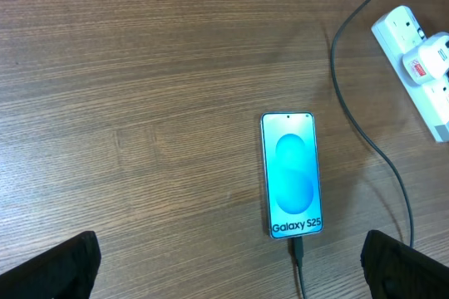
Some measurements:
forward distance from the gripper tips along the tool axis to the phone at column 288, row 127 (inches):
9.2
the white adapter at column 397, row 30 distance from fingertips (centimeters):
40.4
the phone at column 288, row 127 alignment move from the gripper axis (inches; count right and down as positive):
2.7, 1.8
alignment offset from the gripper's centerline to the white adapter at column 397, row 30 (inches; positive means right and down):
8.9, -2.3
